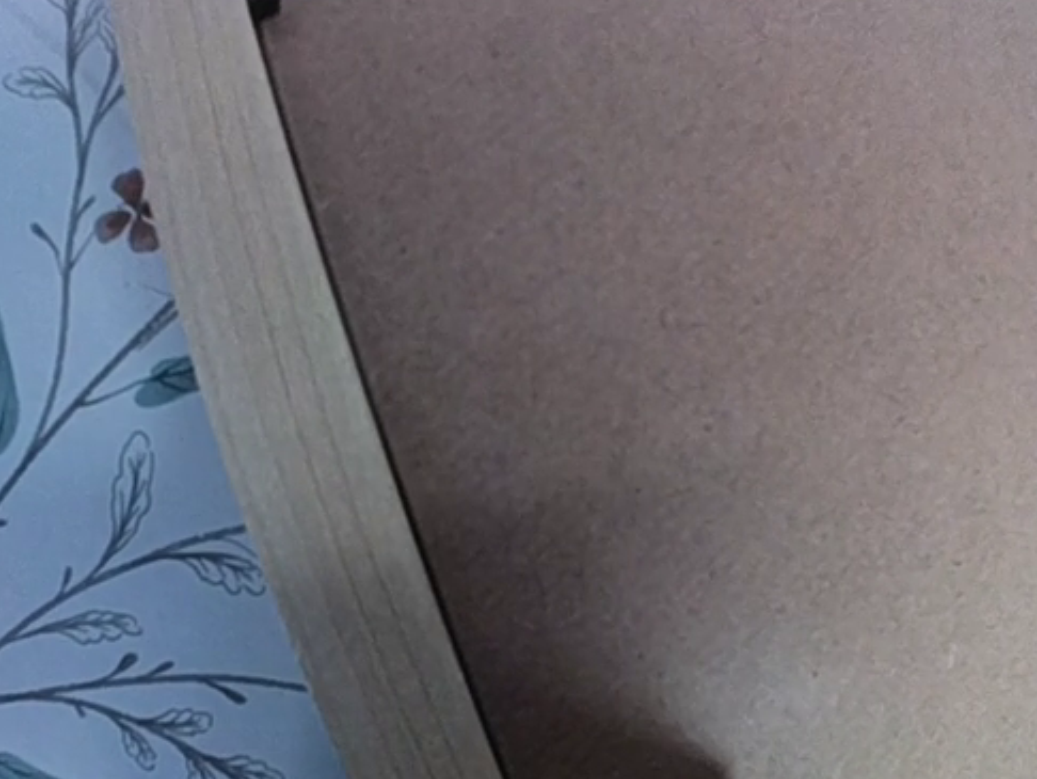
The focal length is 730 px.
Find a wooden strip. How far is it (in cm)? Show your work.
Position in the image: (293, 421)
Endpoints: (247, 513), (386, 465)
Span in the image = sqrt((386 - 247)^2 + (513 - 465)^2) = 147 px
Physical span: about 1.7 cm
Distance = focal length * physical span / span in the image = 730 * 1.7 / 147 = 8.4 cm
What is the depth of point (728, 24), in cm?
9.7
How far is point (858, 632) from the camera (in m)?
0.102
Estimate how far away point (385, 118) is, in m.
0.095
